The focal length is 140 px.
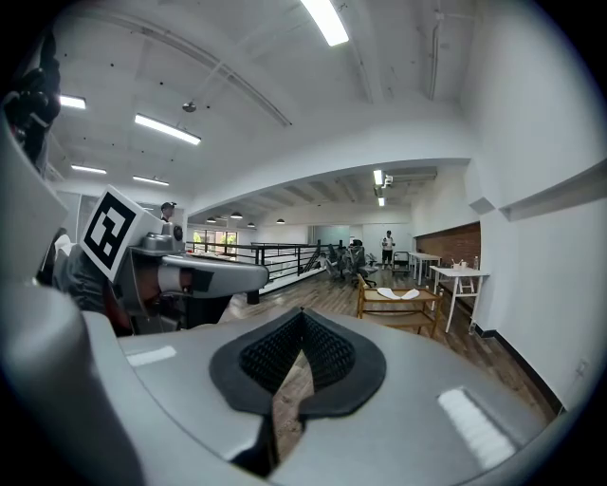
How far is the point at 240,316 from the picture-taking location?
1.850m

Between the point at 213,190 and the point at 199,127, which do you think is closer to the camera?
the point at 199,127

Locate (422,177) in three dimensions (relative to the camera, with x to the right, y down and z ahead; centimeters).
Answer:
(309.5, -154.8, 293.0)

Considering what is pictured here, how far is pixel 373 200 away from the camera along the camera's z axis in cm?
583.2

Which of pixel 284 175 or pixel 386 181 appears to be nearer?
pixel 284 175

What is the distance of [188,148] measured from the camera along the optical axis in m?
2.948

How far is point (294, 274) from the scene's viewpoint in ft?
13.656

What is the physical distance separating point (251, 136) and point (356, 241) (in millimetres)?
3811

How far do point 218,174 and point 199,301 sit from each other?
4903 millimetres

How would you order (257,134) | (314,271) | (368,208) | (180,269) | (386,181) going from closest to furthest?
(180,269) < (257,134) < (386,181) < (314,271) < (368,208)

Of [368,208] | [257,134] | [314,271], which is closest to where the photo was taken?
[257,134]

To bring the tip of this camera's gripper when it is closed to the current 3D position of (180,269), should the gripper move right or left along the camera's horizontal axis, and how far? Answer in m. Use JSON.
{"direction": "left", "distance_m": 0.106}

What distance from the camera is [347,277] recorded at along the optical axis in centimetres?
417.5

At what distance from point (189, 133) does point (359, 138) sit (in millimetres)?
2833

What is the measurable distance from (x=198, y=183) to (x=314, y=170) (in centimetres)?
517.1

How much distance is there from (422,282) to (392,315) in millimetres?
3470

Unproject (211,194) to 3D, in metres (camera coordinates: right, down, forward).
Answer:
(-2.874, -1.362, 3.951)

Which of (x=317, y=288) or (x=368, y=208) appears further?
(x=368, y=208)

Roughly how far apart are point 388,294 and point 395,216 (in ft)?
18.023

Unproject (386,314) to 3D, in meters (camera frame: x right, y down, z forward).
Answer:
(0.774, 0.721, 1.131)

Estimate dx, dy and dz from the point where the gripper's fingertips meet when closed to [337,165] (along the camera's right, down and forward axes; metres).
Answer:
(0.497, -1.100, 1.824)

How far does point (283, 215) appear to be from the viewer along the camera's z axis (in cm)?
588.4

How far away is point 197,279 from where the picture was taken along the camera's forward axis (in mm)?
111

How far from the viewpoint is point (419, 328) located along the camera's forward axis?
102.9 cm

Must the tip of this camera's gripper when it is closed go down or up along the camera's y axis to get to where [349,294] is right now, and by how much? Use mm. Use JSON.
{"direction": "down", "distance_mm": 1187}

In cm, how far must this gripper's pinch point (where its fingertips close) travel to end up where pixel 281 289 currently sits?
332.2

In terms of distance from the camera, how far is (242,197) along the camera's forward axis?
3253mm
